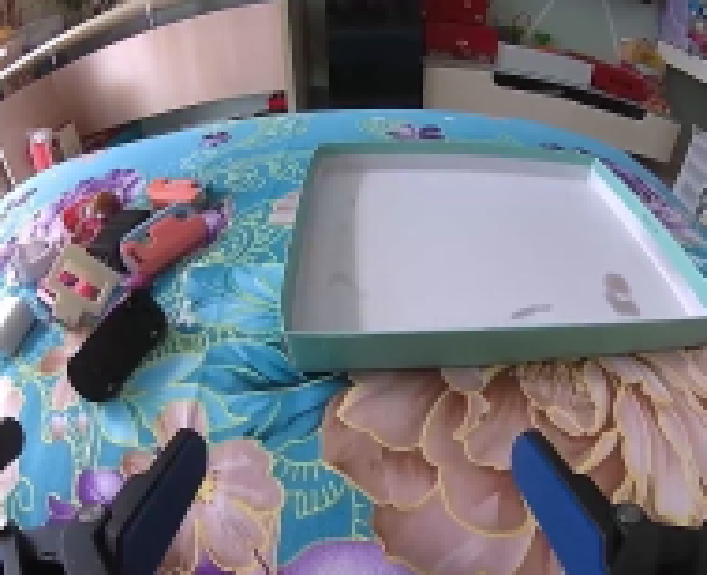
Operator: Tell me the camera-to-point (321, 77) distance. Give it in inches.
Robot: 56.8 inches
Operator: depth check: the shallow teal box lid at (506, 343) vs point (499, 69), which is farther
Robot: point (499, 69)
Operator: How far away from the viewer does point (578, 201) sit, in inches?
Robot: 12.1 inches
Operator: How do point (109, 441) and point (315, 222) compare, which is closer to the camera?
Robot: point (109, 441)
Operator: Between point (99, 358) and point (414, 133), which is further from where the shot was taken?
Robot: point (414, 133)
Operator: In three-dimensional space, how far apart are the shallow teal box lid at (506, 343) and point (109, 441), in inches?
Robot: 8.4 inches
